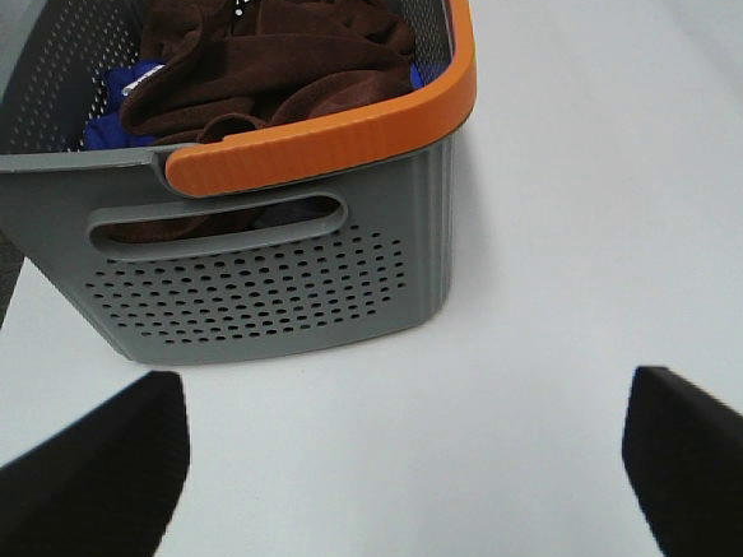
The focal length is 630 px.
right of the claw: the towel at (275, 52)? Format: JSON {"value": false}
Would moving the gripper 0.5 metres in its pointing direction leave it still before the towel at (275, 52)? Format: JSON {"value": false}
